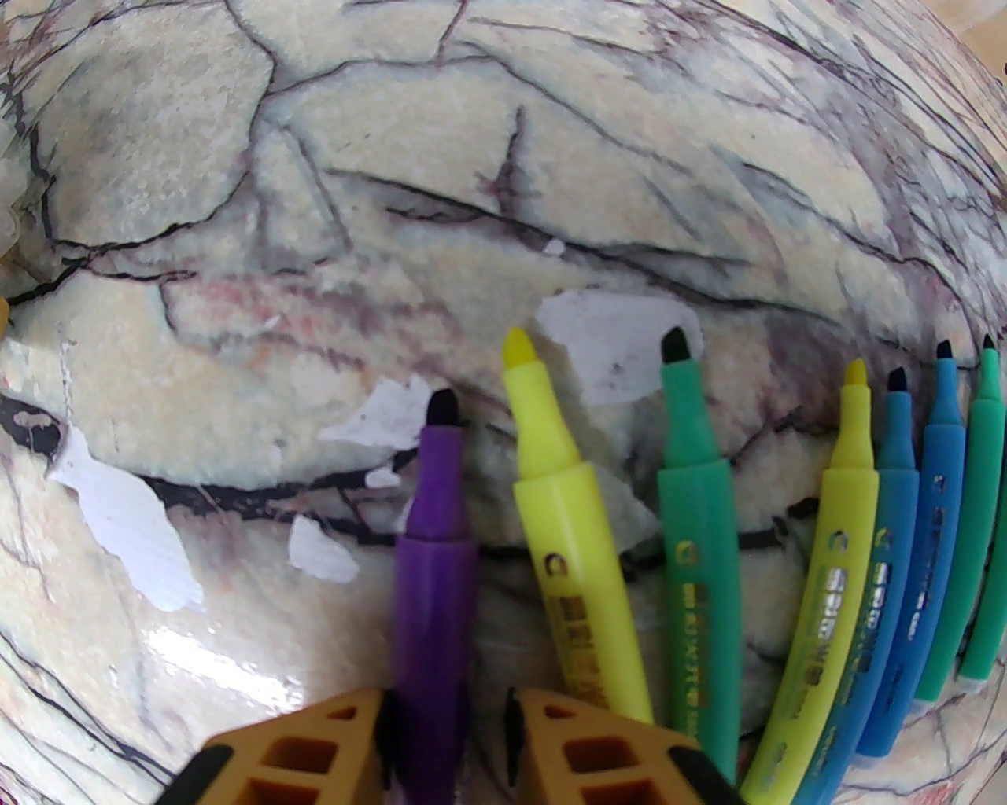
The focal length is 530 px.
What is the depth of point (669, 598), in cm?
9.2
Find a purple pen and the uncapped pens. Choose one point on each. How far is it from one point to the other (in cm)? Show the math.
Purple pen: pixel (437, 551), depth ≈ 8.5 cm
Uncapped pens: pixel (696, 511), depth ≈ 8.8 cm
Offset across the image ≈ 4.7 cm
Depth offset = 8.8 − 8.5 = 0.3 cm
Total distance = √(offset across the image² + depth offset²) = √(4.7² + 0.3²) = 4.7 cm
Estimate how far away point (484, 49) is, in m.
0.113
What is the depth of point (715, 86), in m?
0.113
